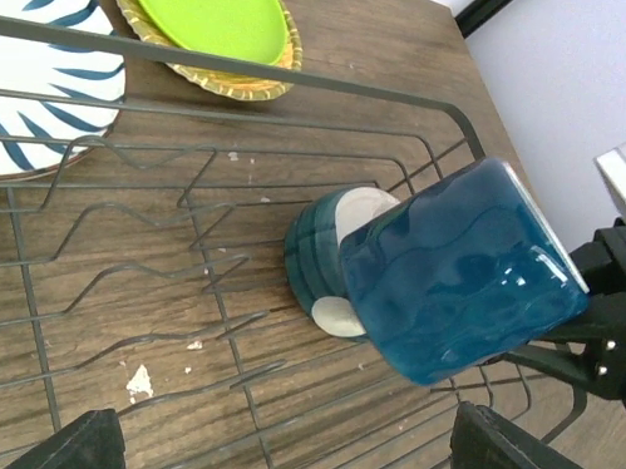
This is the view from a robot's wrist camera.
Question: Toward which side of the frame must the green plate at (x=211, y=1) be moved to get to the mug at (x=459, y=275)? Say left or right.
Answer: Right

Question: Tell me whether the mug needs to go down or up in the image to reach the green plate at (x=211, y=1).
Answer: Up

Question: in the photo, which way should the gripper shift sideways to get out of the way of the rack at (x=63, y=281)?
Answer: Right

Question: With the green plate at (x=211, y=1) as the fixed target, is the rack at (x=63, y=281) moved down or up in the image?
Answer: Up

Question: Is the green plate at (x=211, y=1) at a smaller or larger distance from the camera than the mug? Say closer or farther.
Answer: Farther

Question: Quick one: is the rack at (x=63, y=281) closer to the lens than the green plate at (x=211, y=1), or farther?
Answer: Closer

